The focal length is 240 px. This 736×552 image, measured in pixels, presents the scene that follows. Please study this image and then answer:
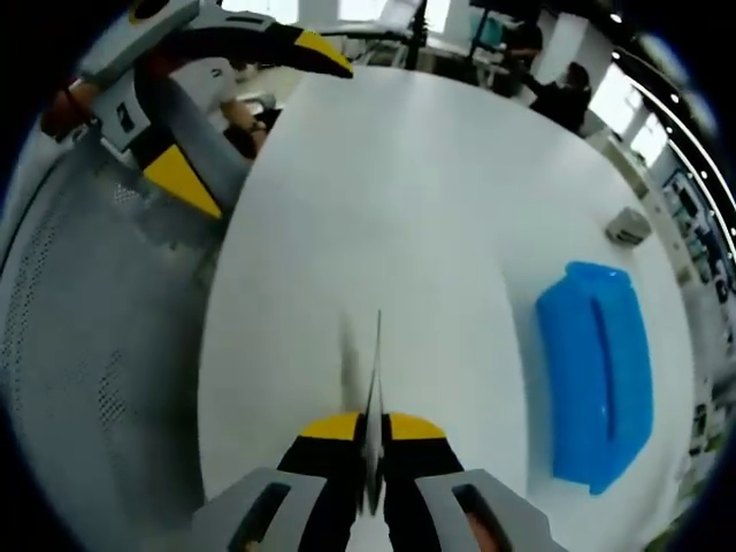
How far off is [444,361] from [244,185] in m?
0.226

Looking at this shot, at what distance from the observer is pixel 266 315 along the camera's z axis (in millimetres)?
146

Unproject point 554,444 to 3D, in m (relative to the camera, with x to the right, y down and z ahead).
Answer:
(0.141, 0.117, 0.119)

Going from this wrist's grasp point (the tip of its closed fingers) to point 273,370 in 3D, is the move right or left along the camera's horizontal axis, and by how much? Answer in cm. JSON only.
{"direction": "left", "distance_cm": 6.3}

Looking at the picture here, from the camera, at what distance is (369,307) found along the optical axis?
0.509 ft

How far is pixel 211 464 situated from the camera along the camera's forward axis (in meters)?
0.100

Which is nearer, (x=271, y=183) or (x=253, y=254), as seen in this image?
(x=253, y=254)

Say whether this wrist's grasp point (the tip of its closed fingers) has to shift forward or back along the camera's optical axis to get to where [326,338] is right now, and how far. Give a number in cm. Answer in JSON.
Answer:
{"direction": "forward", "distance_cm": 1.9}

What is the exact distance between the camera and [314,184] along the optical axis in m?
0.198

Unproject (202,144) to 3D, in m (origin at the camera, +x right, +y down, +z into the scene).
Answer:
(-0.148, -0.131, 0.147)

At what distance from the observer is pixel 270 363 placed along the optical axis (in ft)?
0.439

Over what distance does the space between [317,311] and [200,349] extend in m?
0.088

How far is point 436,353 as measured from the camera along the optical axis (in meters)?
0.147

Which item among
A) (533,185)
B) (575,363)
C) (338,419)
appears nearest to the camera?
(338,419)

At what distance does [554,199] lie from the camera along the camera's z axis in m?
0.244

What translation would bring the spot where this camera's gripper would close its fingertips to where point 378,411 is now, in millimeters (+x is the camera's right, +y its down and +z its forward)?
(0, 7, 4)

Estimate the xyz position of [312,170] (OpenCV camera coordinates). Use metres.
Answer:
(-0.056, -0.115, 0.206)

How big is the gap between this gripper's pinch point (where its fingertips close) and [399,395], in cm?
1.6

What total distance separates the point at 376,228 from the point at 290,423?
5.84 inches

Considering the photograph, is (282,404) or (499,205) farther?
(499,205)

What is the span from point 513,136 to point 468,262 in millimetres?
340

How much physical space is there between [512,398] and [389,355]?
94 mm

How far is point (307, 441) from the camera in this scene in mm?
73

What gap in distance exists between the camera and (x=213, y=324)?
0.138 meters

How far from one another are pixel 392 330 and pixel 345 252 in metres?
0.064

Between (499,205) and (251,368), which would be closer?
(251,368)

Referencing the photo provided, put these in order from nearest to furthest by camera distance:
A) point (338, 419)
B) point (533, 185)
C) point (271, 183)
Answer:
1. point (338, 419)
2. point (271, 183)
3. point (533, 185)
